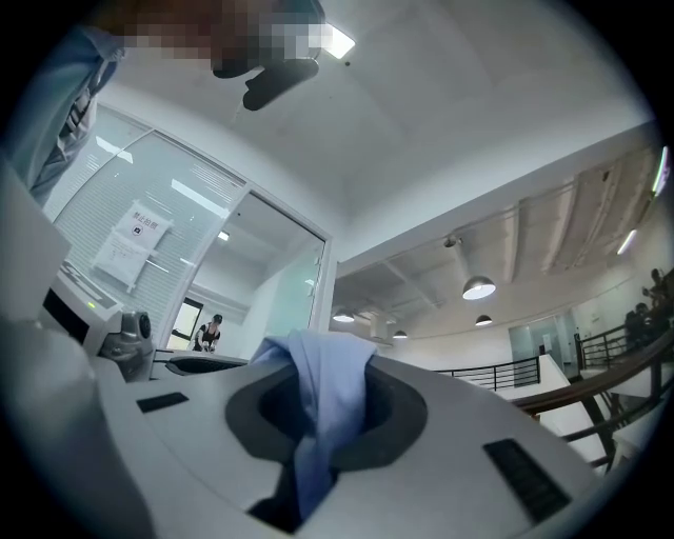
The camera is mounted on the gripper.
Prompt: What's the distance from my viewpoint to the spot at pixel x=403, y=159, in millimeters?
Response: The depth is 1607 mm.

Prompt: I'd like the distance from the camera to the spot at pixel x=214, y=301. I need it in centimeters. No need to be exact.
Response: Close to 313 cm.

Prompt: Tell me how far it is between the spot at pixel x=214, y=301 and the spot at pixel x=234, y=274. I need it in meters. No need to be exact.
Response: About 0.82 m, straight-line.

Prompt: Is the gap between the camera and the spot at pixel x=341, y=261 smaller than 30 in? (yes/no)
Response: No

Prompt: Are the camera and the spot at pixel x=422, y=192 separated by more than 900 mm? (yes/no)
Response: Yes

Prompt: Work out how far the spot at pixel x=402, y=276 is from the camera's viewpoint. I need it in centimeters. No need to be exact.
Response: 392 cm.

